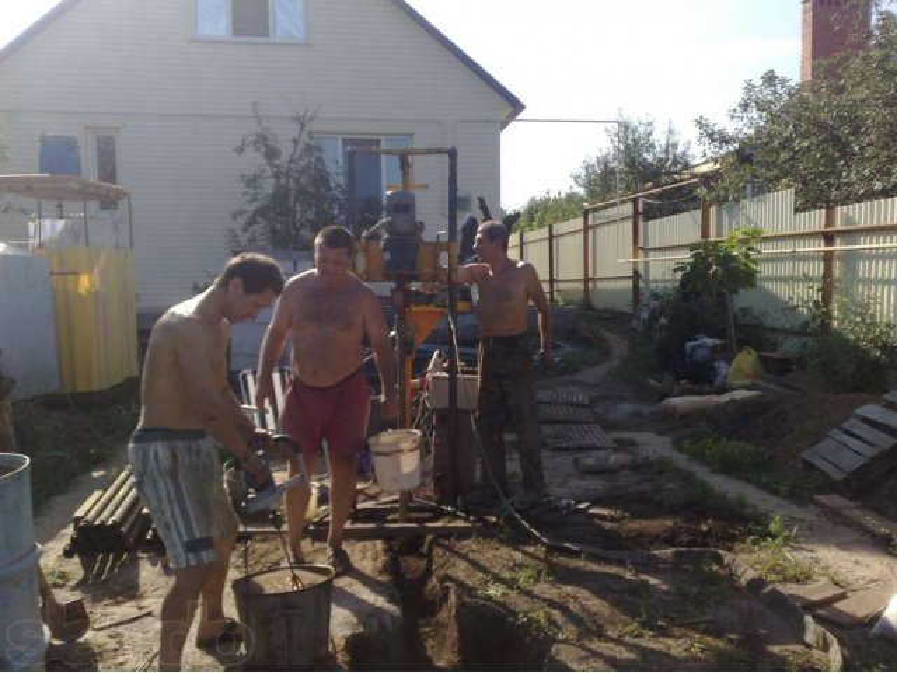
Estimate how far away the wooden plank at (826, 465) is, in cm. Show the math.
Endpoints: (803, 452), (843, 479)
Actual size ≈ 37.4 cm
Size in pixels = √((843 - 803)² + (479 - 452)²) = 48 px
Focal length ≈ 850 px
Depth = focal length · actual size / size in pixels = 850 · 37.4 / 48 = 662.3 cm
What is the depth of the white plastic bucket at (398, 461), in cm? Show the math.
Endpoints: (395, 429), (395, 493)
Actual size ≈ 37.1 cm
Size in pixels = 493 - 429 = 64 px
Depth = focal length · actual size / size in pixels = 850 · 37.1 / 64 = 492.7 cm
